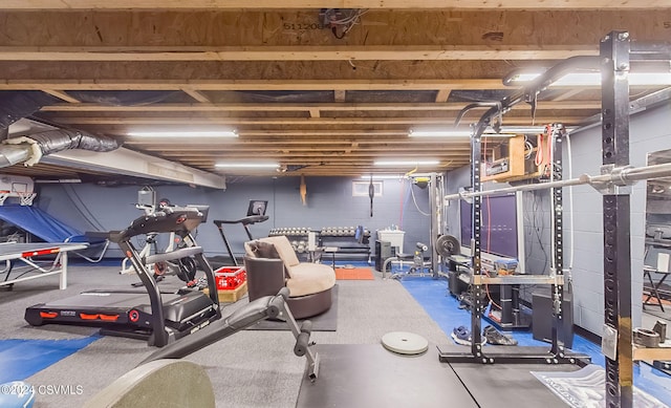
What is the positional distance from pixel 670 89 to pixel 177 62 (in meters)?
3.85

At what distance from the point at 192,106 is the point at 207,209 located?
65.0 inches

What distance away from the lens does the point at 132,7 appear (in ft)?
5.03

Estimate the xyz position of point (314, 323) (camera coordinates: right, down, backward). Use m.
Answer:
(-0.26, 1.44, -3.29)

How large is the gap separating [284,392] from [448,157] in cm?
467

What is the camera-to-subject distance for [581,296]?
310 centimetres

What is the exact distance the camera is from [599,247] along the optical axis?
2871 mm

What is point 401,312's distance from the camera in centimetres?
368

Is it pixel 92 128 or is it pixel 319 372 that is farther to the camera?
pixel 92 128

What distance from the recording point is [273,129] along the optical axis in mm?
3465

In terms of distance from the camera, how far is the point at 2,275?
5457mm

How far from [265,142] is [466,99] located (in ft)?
8.80

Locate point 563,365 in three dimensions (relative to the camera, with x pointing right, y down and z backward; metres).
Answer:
(1.73, 1.23, -2.07)

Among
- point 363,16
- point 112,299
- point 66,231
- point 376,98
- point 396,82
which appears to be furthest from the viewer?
point 66,231

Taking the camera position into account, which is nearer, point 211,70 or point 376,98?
point 211,70

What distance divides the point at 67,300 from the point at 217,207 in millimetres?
4649

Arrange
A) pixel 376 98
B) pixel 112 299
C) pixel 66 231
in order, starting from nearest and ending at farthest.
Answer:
pixel 376 98
pixel 112 299
pixel 66 231

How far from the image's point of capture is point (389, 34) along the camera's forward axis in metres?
1.70

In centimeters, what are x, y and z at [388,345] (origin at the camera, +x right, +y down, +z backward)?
(45, 119, -229)

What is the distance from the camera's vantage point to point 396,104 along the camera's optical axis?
2592 mm

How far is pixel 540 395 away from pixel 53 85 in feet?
13.4

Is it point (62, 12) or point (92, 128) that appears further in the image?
point (92, 128)

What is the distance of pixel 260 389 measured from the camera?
2.07 meters
